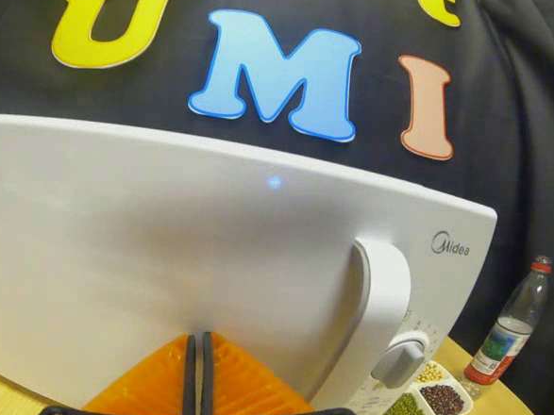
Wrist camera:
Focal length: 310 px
- Give me the range from the camera to the microwave at pixel column 160, row 241.
- 12.5 cm.
- Report the point-to-point distance between the microwave at pixel column 160, row 241 and the spot at pixel column 304, row 371.
- 11.0 cm.
- Find the distance between the spot at pixel column 210, row 252 and the camera.
- 12.8 cm.
